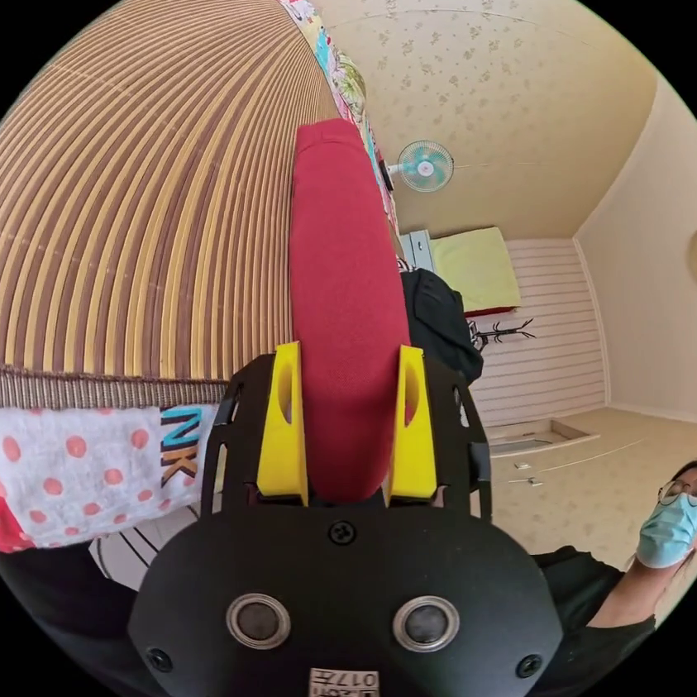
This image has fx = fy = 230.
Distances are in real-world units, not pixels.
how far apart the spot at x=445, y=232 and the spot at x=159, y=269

Around 3.25 m

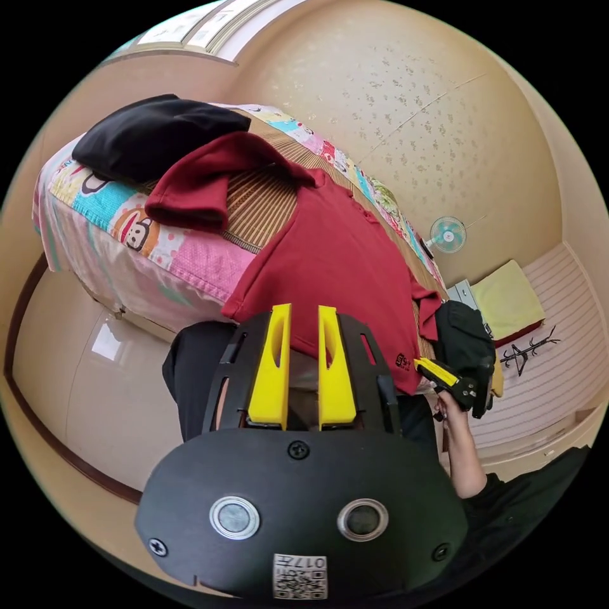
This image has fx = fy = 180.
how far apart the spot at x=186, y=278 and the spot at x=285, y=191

Around 0.35 m

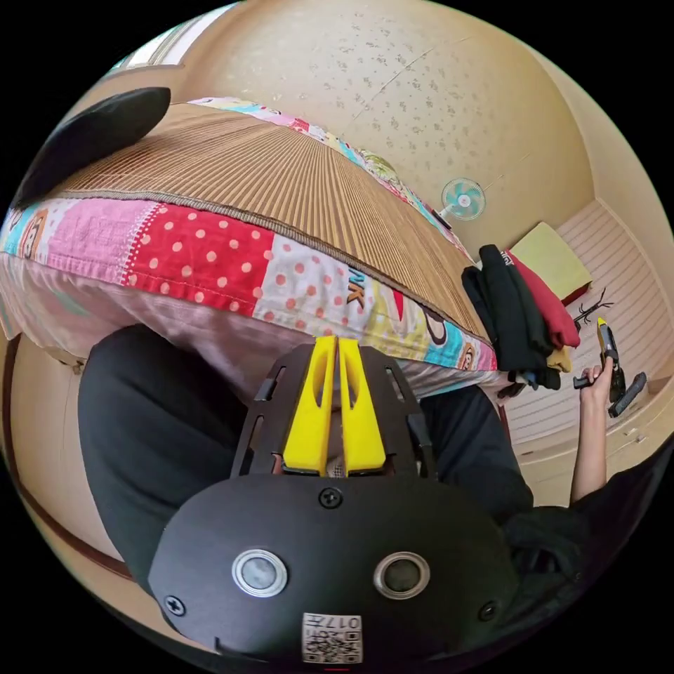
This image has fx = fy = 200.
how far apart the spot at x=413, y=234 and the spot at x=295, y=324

Around 0.59 m

